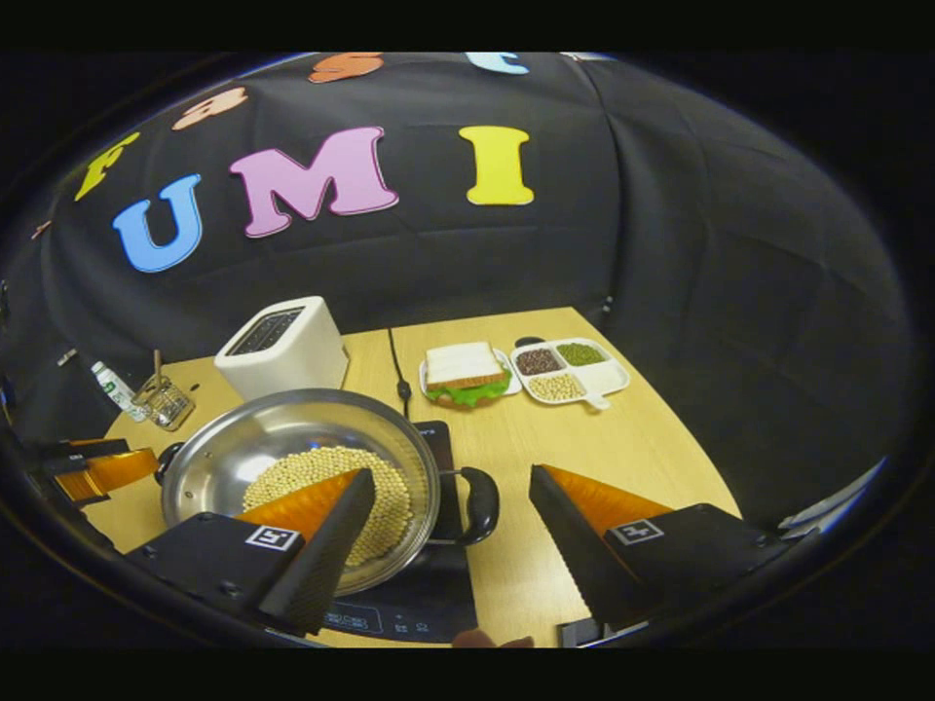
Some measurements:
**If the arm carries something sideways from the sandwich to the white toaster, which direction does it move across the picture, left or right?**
left

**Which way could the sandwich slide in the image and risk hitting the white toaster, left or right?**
left

